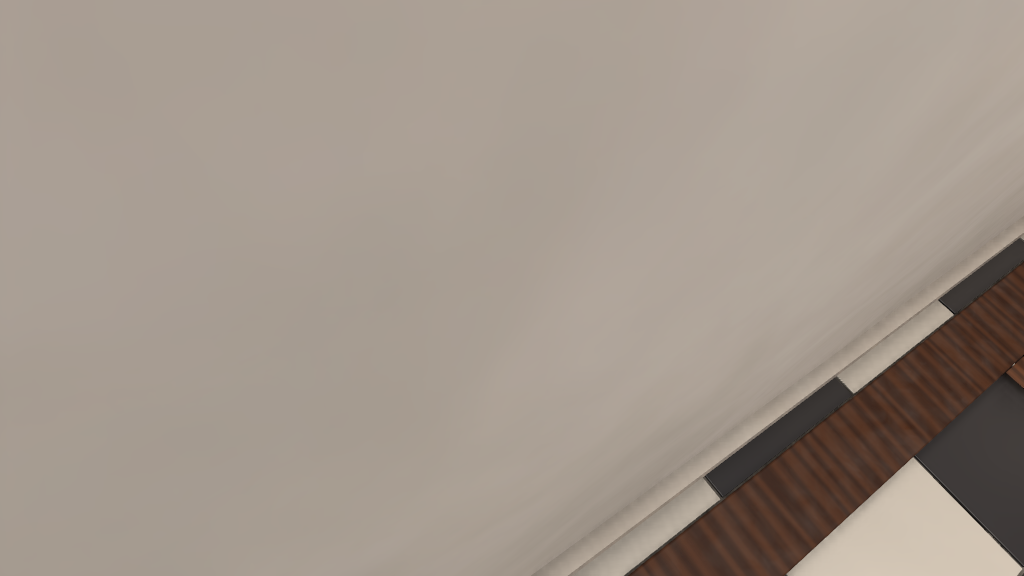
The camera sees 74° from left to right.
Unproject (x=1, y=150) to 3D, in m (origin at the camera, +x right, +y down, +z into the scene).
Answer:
(-0.061, -0.016, 0.081)

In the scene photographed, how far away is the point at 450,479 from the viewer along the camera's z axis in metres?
0.32

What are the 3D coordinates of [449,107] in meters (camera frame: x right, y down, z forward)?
(-0.011, -0.032, 0.123)

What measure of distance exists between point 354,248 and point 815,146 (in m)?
0.20

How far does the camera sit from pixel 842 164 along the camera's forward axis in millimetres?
312

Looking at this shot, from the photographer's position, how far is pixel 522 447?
0.36m

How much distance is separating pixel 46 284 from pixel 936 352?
170.3cm

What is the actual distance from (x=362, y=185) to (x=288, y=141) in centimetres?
2.0

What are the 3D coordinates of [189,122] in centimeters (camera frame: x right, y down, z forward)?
(-4.4, -2.3, 9.4)

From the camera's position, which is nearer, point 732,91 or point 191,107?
point 191,107

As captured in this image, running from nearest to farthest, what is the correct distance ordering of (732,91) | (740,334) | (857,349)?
1. (732,91)
2. (740,334)
3. (857,349)

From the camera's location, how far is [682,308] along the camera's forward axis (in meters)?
0.34

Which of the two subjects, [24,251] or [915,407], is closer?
[24,251]

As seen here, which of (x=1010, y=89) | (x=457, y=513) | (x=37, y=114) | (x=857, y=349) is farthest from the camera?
(x=857, y=349)

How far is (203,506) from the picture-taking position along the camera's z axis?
185 millimetres

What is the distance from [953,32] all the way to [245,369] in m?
0.28

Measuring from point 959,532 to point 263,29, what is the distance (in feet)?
4.98

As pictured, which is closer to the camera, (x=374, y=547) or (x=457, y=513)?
(x=374, y=547)

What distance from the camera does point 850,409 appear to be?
1357 millimetres

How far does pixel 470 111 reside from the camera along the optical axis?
127 millimetres

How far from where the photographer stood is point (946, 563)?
3.981 ft

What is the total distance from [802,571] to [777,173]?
110.9 cm

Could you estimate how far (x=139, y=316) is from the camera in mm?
116
